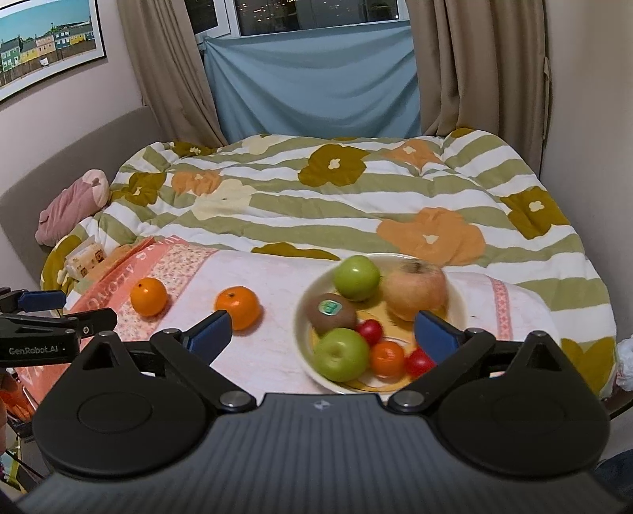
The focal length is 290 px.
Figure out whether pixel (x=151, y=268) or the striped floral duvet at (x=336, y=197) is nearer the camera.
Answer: Pixel (x=151, y=268).
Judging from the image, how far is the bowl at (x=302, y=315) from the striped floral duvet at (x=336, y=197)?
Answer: 612 millimeters.
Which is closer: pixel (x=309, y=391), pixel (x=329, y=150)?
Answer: Pixel (x=309, y=391).
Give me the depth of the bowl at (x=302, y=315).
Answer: 336 millimeters.
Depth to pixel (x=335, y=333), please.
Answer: 273 millimeters.
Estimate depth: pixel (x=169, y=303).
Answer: 410 millimeters.
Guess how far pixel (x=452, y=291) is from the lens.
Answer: 320 millimeters.
